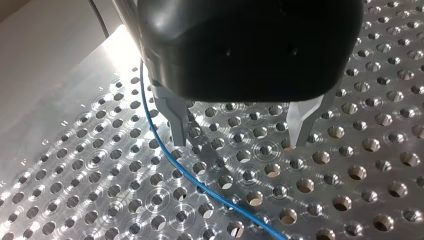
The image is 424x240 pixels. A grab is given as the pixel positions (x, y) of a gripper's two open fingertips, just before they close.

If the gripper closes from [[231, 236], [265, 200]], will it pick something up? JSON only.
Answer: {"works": true}

